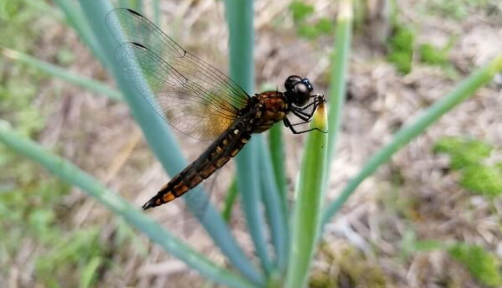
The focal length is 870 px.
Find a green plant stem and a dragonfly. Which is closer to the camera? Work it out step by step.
Green plant stem: pixel (307, 203), depth: about 14.5 cm
Dragonfly: pixel (202, 98), depth: about 17.0 cm
Comparison: 14.5 < 17.0
Answer: green plant stem
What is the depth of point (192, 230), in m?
0.251
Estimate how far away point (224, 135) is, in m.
0.169
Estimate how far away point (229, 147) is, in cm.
16.9
